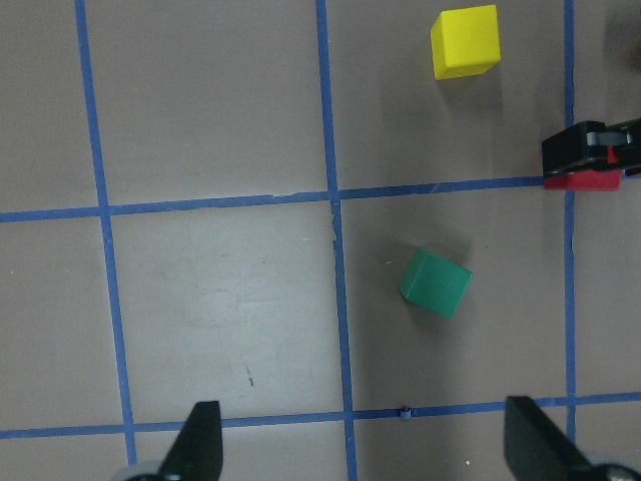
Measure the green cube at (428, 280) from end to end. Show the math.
Real span ≈ 5.8 cm
Edge pixels: (407, 271), (462, 296)
Span in pixels = √((462 − 407)² + (296 − 271)²) = 60 px
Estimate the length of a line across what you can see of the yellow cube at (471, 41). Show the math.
Real span ≈ 5.9 cm
Edge pixels: (432, 46), (499, 38)
Span in pixels = √((499 − 432)² + (46 − 38)²) = 67 px
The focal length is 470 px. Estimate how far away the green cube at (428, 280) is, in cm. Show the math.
Distance = focal length × real span ÷ span in pixels = 470 × 5.8 ÷ 60 = 45.4 cm
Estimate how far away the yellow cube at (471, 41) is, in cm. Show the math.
Distance = focal length × real span ÷ span in pixels = 470 × 5.9 ÷ 67 = 41.4 cm
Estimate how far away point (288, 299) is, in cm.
49.1
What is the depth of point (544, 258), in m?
0.482
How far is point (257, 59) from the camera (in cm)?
45.0
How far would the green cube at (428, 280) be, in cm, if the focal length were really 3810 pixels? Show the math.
Distance = focal length × real span ÷ span in pixels = 3810 × 5.8 ÷ 60 = 368.3 cm
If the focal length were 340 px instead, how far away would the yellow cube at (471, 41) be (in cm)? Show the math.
Distance = focal length × real span ÷ span in pixels = 340 × 5.9 ÷ 67 = 29.9 cm
